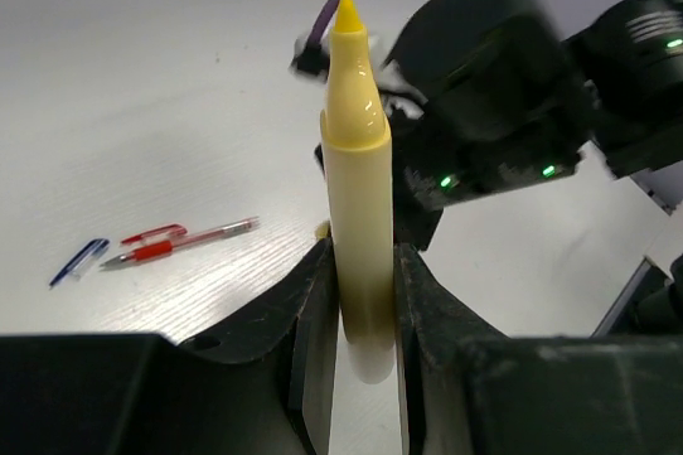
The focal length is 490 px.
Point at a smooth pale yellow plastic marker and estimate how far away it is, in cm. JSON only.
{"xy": [355, 134], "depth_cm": 10.0}
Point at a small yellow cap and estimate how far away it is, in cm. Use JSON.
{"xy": [348, 23], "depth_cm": 9.3}
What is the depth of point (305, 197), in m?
0.500
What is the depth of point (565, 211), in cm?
65.3
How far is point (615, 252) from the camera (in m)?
0.647
